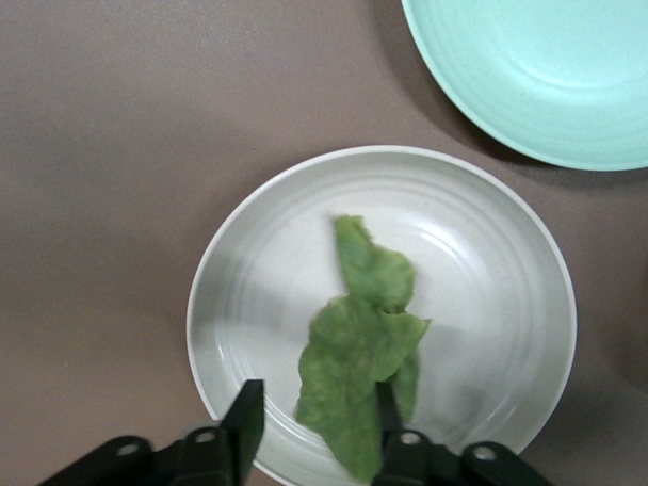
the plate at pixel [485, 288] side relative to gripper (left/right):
Right.
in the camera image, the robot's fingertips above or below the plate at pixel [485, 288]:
Below.
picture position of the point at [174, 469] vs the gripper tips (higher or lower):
Lower.
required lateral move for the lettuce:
Right.
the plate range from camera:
21.8 cm.
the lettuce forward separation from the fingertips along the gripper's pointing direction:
4.7 cm.
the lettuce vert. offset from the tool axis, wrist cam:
Up 1.7 cm.
